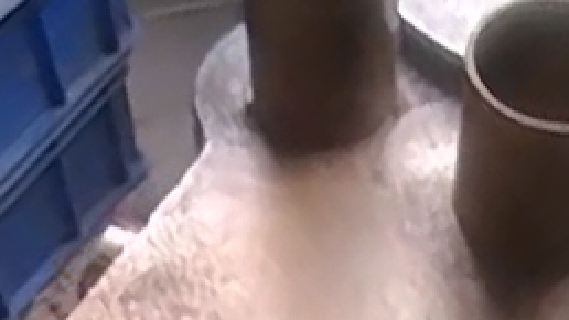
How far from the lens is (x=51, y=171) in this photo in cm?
98.8

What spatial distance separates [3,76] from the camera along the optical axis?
887 mm

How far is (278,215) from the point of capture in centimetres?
53.0

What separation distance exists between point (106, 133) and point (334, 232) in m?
0.542

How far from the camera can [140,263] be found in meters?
0.511

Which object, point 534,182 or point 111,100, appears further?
point 111,100

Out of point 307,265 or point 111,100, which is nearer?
point 307,265

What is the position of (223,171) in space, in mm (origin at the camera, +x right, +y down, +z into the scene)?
(-26, 5, 541)

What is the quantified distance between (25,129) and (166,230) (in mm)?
445

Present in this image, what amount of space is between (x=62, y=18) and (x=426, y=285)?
0.494 meters

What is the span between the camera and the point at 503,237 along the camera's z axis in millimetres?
496

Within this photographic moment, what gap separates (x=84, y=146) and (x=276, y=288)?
53.9 cm

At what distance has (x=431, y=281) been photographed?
19.63 inches

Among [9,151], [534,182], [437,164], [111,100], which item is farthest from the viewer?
[111,100]

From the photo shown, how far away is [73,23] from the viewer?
93.2cm

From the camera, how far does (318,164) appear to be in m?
0.543

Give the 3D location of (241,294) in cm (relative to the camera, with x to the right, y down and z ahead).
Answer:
(-1.7, 5.4, 50.1)

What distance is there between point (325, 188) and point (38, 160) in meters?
0.479

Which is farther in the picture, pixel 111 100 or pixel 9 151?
pixel 111 100

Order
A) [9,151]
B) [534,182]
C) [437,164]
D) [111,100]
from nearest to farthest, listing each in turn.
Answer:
[534,182]
[437,164]
[9,151]
[111,100]

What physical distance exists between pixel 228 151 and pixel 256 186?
22mm

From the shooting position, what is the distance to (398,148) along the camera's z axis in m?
0.546

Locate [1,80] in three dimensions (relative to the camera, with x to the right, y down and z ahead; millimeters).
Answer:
(-199, -56, 886)
